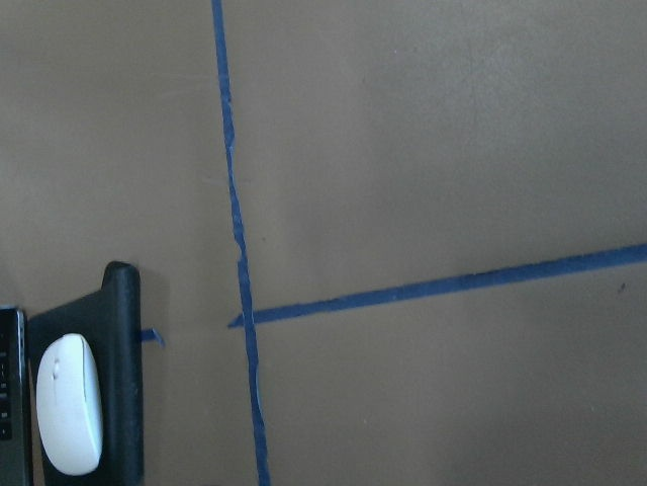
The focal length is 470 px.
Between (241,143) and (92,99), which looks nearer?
(241,143)

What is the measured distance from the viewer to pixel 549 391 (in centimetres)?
27.3

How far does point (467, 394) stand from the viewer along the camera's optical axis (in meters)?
0.290

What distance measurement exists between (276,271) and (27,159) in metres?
0.309

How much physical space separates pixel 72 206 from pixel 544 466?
0.433 meters

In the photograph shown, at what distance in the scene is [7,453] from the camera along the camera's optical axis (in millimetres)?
427

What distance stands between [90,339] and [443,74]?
35.4cm

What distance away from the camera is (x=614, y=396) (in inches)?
10.28

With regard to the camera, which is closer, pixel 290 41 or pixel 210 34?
pixel 290 41

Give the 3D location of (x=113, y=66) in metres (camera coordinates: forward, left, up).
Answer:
(0.436, 0.197, 0.164)

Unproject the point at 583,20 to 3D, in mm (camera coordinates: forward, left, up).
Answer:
(286, -159, 135)

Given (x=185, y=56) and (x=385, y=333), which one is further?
(x=185, y=56)

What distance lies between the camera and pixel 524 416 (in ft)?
0.909

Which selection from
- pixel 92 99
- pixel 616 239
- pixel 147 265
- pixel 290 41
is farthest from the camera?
pixel 92 99

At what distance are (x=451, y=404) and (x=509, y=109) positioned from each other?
0.190 metres

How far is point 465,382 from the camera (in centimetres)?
29.1

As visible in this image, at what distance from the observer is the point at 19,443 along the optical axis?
426 millimetres

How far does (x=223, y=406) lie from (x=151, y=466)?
8.6 cm

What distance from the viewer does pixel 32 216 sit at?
0.458 metres

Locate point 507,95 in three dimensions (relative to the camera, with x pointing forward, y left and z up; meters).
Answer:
(0.299, -0.117, 0.093)

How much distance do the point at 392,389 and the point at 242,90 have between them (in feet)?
0.838

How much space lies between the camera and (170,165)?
0.398 meters

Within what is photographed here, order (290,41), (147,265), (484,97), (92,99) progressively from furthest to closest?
(92,99), (147,265), (290,41), (484,97)
